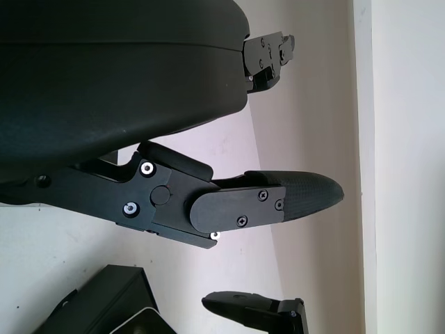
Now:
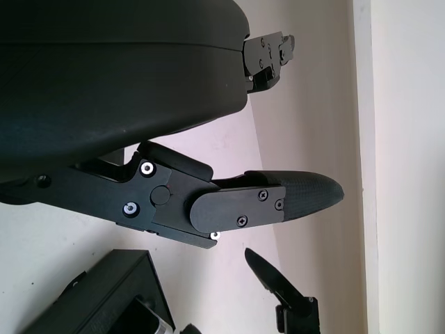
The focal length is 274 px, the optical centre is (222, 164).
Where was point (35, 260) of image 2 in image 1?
[21, 282]
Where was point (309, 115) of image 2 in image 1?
[309, 118]
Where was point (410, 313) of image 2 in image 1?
[407, 316]
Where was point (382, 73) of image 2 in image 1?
[383, 76]
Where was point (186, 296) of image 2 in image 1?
[183, 307]
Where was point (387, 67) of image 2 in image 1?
[388, 70]
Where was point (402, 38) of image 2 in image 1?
[404, 41]
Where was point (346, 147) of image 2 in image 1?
[346, 150]
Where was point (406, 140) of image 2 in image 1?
[406, 144]
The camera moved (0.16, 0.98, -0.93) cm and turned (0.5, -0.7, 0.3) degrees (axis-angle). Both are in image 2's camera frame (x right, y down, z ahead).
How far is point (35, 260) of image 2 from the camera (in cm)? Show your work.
Match in image 1: (21, 282)
Lens distortion: small
With the camera's turn undone = (21, 282) rotated by (-0.5, 0.7, -0.3) degrees = (26, 285)
Disparity in y = 285 − 260 = 25 px
Pixels from centre = 285 − 164 = 121 px
Depth = (focal length × move down − pixels from centre × move ahead) ÷ disparity = (274 × 0.98 − 121 × (-0.93)) ÷ 25 = (268.52 − (-112.53)) ÷ 25 = 381.05 ÷ 25 = 15.2 cm
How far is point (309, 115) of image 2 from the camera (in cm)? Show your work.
Match in image 1: (309, 118)
Lens distortion: small
With the camera's turn undone = (309, 118) rotated by (-0.5, 0.7, -0.3) degrees = (312, 120)
Disparity in y = 120 − 115 = 5 px, too small to triangulate
Depth by eye ≈ 47.7 cm
